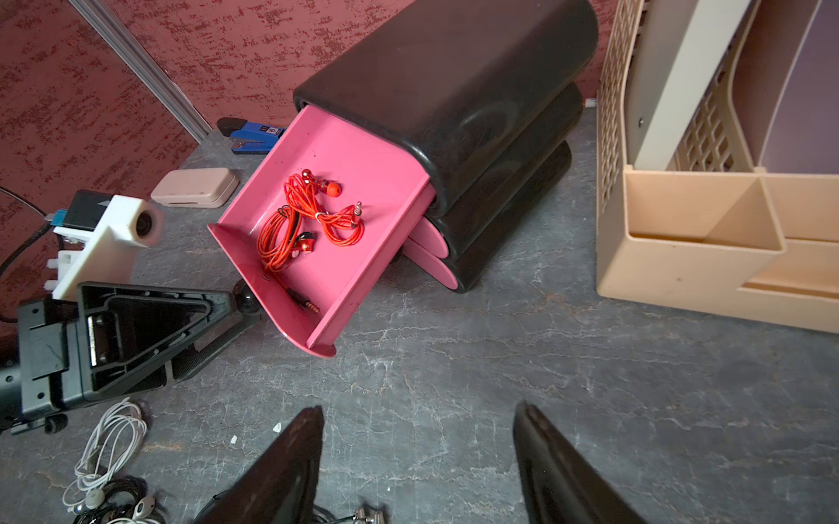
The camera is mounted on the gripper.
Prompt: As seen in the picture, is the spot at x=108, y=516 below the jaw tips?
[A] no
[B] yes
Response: B

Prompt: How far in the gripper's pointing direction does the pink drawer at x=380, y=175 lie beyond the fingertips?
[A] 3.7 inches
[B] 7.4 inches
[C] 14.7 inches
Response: B

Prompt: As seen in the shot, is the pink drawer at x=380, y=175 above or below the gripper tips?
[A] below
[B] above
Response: B

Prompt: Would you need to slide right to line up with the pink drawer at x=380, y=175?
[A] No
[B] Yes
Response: A

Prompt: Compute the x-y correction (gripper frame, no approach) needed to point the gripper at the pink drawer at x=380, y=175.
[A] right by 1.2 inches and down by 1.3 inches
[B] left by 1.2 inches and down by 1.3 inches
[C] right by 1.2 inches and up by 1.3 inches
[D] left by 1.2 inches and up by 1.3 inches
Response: D

